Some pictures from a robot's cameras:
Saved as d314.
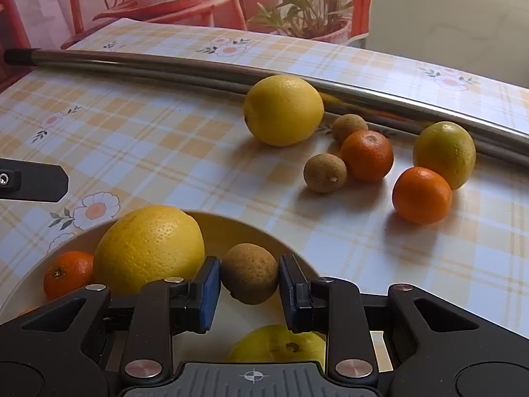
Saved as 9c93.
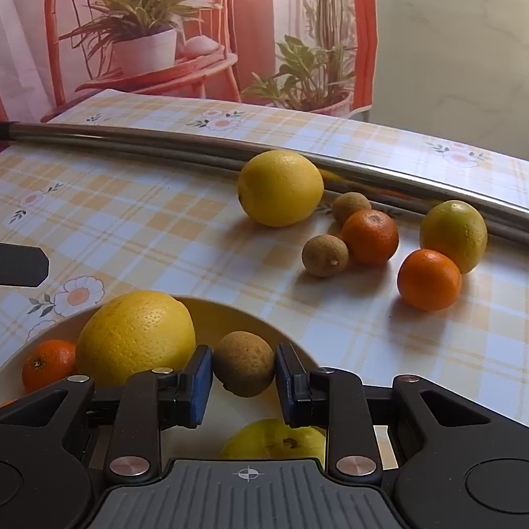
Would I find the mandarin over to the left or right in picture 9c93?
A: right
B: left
B
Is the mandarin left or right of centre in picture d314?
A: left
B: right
A
